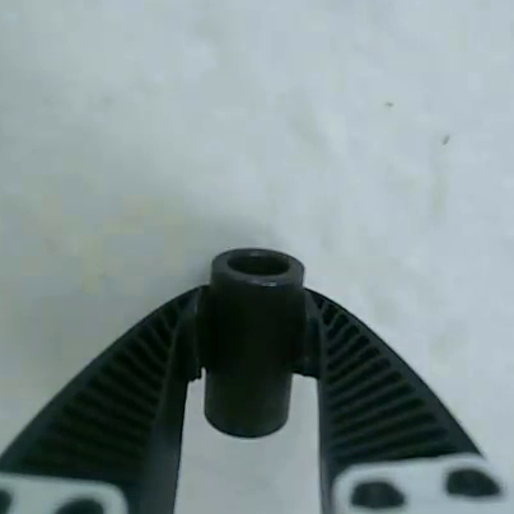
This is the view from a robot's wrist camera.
Q1. Jaw opening for the black sleeve at (253, 356), in centimetres? Number only.
A1. 2.4

Q2. distance camera the white table at (470, 83)
Use centimetres. Number only.
A2. 12.0

Q3. Work out how far the black sleeve at (253, 356) is from the camera's viewpoint. Use centimetres. Number only.
A3. 11.9

Q4. What is the maximum extent of the black sleeve at (253, 356), in centimetres? Number only.
A4. 4.1

